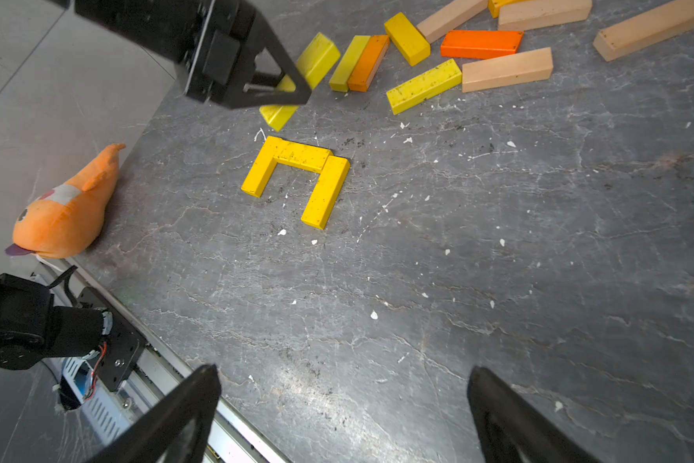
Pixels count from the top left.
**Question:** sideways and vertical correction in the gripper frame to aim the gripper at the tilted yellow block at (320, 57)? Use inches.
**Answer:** left: 1.0, up: 4.3

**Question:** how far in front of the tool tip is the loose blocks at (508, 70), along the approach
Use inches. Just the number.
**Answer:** 11.1

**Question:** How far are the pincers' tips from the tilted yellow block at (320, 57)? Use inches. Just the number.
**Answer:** 9.4

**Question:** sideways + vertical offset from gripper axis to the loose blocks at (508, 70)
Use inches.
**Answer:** right: 7.2, up: 4.1

